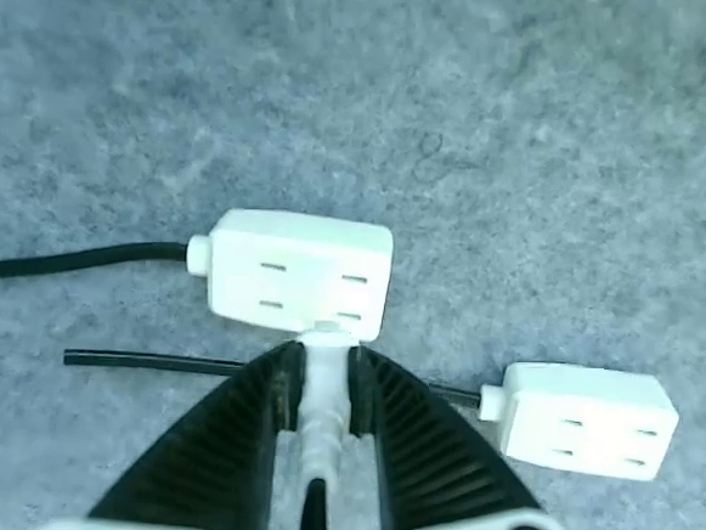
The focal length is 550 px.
**Question:** Judging from the image, how far is the surface at x=233, y=336 from the surface at x=461, y=129?
(1) 46 mm (2) 22 mm (3) 95 mm
**Answer:** 3

**Question:** i need the depth for the surface at x=239, y=401
(1) 107 mm (2) 195 mm
**Answer:** 1

**Question:** From where this photo was taken, how far away is the surface at x=233, y=336?
(1) 93 mm (2) 26 mm (3) 178 mm (4) 49 mm
**Answer:** 3

**Question:** Okay, the surface at x=461, y=129 versus the surface at x=486, y=463: which one's closer to the camera?
(1) the surface at x=461, y=129 (2) the surface at x=486, y=463
**Answer:** 2

